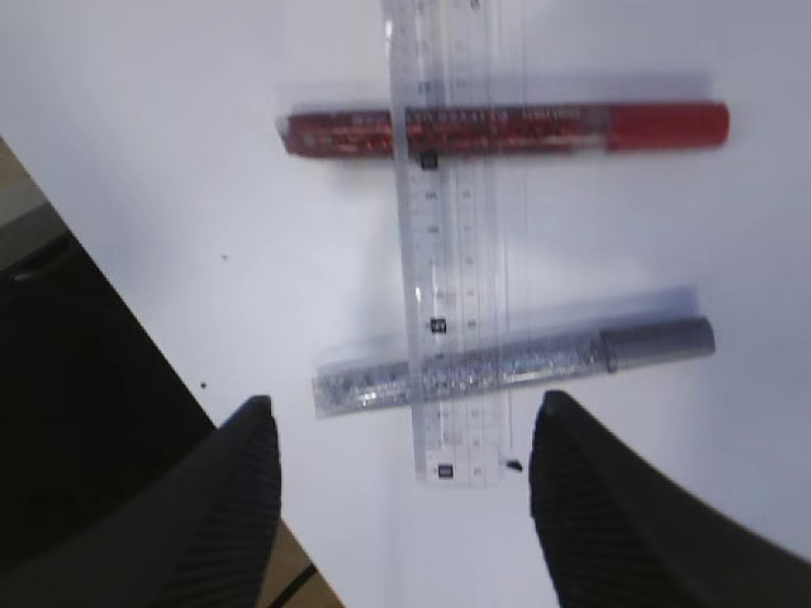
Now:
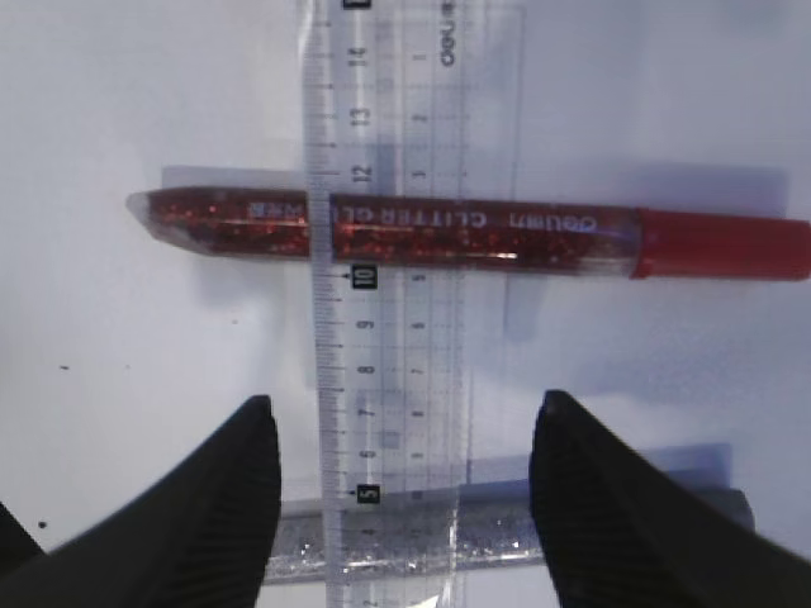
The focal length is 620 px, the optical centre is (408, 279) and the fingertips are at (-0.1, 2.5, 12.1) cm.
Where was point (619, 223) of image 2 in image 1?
[594, 111]
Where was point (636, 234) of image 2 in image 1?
[606, 119]
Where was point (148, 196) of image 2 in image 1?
[288, 120]
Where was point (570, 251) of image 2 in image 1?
[564, 131]
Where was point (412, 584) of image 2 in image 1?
[472, 402]
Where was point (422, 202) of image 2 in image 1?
[464, 107]
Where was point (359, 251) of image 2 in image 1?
[425, 144]
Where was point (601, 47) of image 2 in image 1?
out of view
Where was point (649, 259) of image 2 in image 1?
[616, 137]
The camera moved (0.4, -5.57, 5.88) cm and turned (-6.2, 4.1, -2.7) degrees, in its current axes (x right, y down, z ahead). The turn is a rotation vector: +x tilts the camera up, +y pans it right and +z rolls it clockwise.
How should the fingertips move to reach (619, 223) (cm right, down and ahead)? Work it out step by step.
In image 1: (594, 111)
Lens distortion: small
With the camera's turn undone = (594, 111) rotated by (6.2, -4.1, 2.7) degrees = (562, 49)
Parallax in y = 49 - 223 = -174 px
Pixels from centre = 49 - 279 = -230 px
Depth = (focal length * move down - pixels from centre * move ahead) / parallax = (620 * (-5.57) - (-230) * 5.88) / (-174) = (-3453.4 - (-1352.4)) / (-174) = -2101 / (-174) = 12.1 cm
Right of the camera = (x - centre x) * depth / focal length = (619 - 408) * 12.1 / 620 = 4.1 cm
Down from the camera = (y - centre y) * depth / focal length = (223 - 279) * 12.1 / 620 = -1.1 cm
From the fingertips = (right, down, depth) - fingertips = (4.1, -1.1, 12.1) - (-0.1, 2.5, 12.1) = (4.2, -3.6, 0.0) cm
Would the fingertips close on that exact spot? no
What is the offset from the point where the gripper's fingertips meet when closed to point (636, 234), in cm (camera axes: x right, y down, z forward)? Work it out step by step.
In image 1: (606, 119)
Lens distortion: small
With the camera's turn undone = (606, 119) rotated by (6.2, -4.1, 2.7) degrees = (573, 58)
Parallax in y = 58 - 234 = -176 px
Pixels from centre = 58 - 279 = -221 px
Depth = (focal length * move down - pixels from centre * move ahead) / parallax = (620 * (-5.57) - (-221) * 5.88) / (-176) = (-3453.4 - (-1299.48)) / (-176) = -2153.92 / (-176) = 12.2 cm
Right of the camera = (x - centre x) * depth / focal length = (636 - 408) * 12.2 / 620 = 4.5 cm
Down from the camera = (y - centre y) * depth / focal length = (234 - 279) * 12.2 / 620 = -0.9 cm
From the fingertips = (right, down, depth) - fingertips = (4.5, -0.9, 12.2) - (-0.1, 2.5, 12.1) = (4.6, -3.4, 0.1) cm
Would the fingertips close on that exact spot? no
